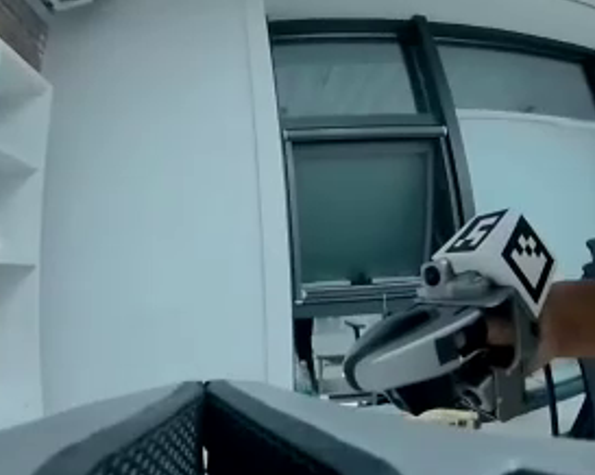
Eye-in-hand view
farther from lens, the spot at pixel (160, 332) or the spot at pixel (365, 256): the spot at pixel (365, 256)
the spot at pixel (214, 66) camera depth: 4 feet
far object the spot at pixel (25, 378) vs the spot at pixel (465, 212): the spot at pixel (465, 212)
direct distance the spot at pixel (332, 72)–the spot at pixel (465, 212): 3 feet
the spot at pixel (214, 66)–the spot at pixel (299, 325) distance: 4 feet
